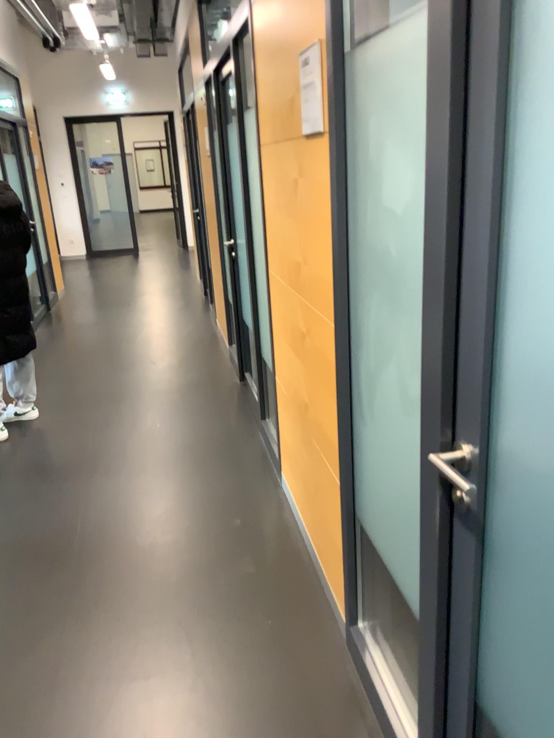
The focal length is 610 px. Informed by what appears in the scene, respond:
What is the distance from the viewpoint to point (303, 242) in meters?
1.96

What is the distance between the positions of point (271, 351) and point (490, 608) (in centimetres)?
173

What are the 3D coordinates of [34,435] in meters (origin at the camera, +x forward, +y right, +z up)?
(3.74, -1.48, -0.46)

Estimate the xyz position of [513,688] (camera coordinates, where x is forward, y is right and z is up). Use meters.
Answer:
(1.01, 0.39, -0.54)

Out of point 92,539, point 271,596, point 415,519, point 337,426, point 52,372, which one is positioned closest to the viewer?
point 415,519

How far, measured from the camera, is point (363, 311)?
151 centimetres

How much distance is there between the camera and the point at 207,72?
4.23 metres

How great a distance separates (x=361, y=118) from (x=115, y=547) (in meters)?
1.99

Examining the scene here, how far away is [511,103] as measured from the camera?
825 mm

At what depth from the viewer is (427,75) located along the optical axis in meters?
0.95

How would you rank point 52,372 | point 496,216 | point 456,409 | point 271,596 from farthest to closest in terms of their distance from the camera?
point 52,372 → point 271,596 → point 456,409 → point 496,216

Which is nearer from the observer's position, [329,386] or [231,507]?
[329,386]

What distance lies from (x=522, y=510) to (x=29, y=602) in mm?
1984

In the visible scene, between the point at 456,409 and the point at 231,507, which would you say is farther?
the point at 231,507

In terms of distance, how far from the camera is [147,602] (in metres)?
2.22

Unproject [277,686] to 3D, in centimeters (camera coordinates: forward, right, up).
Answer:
(183, 0, -97)

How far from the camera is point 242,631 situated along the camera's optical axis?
6.76ft

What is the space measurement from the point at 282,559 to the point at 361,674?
26.1 inches

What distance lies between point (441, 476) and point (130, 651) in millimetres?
1401

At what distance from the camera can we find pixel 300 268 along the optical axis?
2.05 metres

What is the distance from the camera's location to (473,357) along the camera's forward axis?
986 mm

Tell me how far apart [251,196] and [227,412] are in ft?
4.85

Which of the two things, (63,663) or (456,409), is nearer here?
(456,409)
